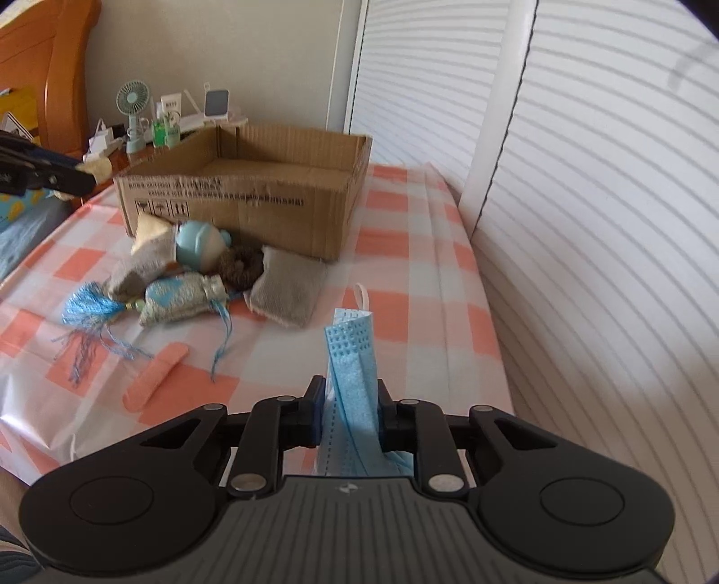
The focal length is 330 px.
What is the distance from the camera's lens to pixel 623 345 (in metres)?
0.241

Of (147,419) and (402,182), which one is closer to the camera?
(147,419)

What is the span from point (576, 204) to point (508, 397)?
0.220 metres

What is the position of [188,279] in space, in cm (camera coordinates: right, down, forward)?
(-12.9, -2.4, 24.9)

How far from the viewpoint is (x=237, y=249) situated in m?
0.290

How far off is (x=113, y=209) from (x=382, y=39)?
30.94 inches

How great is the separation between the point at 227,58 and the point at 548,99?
967 mm

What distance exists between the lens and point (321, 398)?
0.113 m

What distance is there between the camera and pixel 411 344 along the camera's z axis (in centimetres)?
25.1

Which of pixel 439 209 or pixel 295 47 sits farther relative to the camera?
pixel 295 47

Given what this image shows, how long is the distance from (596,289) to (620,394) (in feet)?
0.364

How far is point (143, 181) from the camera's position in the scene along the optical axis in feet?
0.892

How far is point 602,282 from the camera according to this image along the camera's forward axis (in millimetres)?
263

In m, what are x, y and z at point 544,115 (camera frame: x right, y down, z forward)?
(0.226, -0.221, 0.286)

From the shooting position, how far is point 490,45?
0.360m

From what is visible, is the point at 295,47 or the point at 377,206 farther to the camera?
the point at 295,47

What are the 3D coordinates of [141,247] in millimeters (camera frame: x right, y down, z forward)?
(-184, -54, 255)

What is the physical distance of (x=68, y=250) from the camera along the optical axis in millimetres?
303

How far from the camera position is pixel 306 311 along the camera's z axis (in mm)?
262

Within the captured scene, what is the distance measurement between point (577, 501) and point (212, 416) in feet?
0.289

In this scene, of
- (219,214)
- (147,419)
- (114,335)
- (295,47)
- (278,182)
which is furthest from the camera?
(295,47)

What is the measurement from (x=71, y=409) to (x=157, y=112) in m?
0.848

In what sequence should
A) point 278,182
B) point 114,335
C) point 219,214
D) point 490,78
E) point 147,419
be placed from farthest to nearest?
point 490,78 > point 219,214 > point 278,182 > point 114,335 > point 147,419
